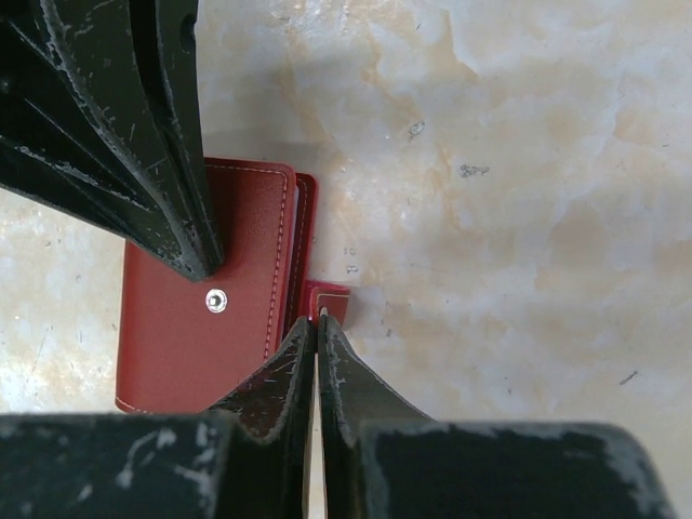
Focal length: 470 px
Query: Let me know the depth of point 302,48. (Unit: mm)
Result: 181 mm
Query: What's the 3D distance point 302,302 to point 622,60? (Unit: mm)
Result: 140 mm
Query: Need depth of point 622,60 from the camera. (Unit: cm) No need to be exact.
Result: 16 cm
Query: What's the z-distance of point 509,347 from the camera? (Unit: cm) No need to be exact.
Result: 17 cm
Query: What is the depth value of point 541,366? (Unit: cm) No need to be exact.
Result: 17 cm
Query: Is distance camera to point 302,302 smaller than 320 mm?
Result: yep
